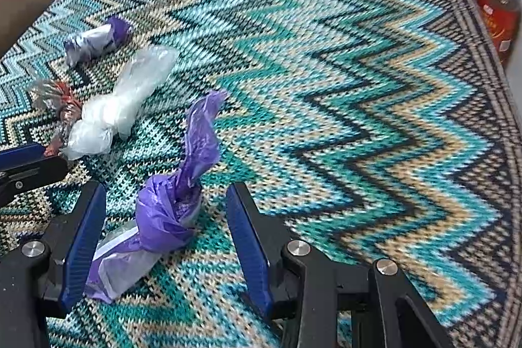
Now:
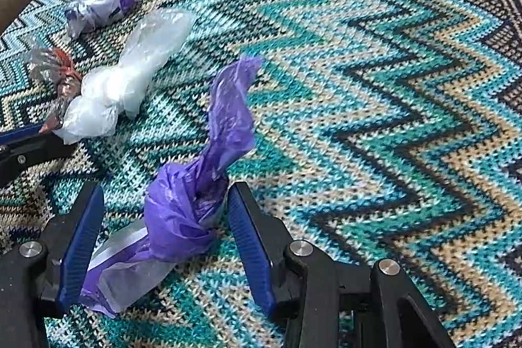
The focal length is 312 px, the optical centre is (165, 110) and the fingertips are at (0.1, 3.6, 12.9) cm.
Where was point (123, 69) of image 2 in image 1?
[117, 98]
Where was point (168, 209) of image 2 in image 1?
[154, 210]
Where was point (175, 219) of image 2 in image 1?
[160, 217]
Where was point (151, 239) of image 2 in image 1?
[141, 233]
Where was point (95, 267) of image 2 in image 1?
[95, 260]
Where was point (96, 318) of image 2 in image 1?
[95, 305]
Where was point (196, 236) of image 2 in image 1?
[176, 231]
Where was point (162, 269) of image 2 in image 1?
[149, 260]
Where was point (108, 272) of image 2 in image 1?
[106, 262]
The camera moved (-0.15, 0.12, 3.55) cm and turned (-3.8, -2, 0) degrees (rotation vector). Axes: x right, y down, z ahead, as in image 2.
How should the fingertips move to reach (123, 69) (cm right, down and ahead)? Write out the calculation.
In image 1: (117, 98)
Lens distortion: small
Without the rotation = (117, 98) rotated by (3.8, 2, 0) degrees = (128, 77)
Parallax in y = 77 - 69 = 8 px, too small to triangulate
Depth by eye: about 18.7 cm
Right of the camera = (x - centre x) * depth / focal length = (123 - 165) * 18.7 / 312 = -2.5 cm
Down from the camera = (y - centre y) * depth / focal length = (69 - 110) * 18.7 / 312 = -2.5 cm
Offset = (right, down, depth) - fingertips = (-2.5, -2.5, 18.7) - (0.1, 3.6, 12.9) = (-2.6, -6.1, 5.8) cm
If I closed now, would that point be between the fingertips? no
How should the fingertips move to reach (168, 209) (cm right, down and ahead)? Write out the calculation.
In image 1: (154, 210)
Lens distortion: small
Without the rotation = (154, 210) rotated by (3.8, 2, 0) degrees = (165, 188)
Parallax in y = 188 - 209 = -21 px
Pixels from centre = 188 - 110 = 78 px
Depth = (focal length * move down - pixels from centre * move ahead) / parallax = (312 * 0.12 - 78 * 3.55) / (-21) = (37.44 - 276.9) / (-21) = -239.46 / (-21) = 11.4 cm
Right of the camera = (x - centre x) * depth / focal length = (168 - 165) * 11.4 / 312 = 0.1 cm
Down from the camera = (y - centre y) * depth / focal length = (209 - 110) * 11.4 / 312 = 3.6 cm
Offset = (right, down, depth) - fingertips = (0.1, 3.6, 11.4) - (0.1, 3.6, 12.9) = (0.0, 0.0, -1.5) cm
If I closed now, would that point be between the fingertips? yes
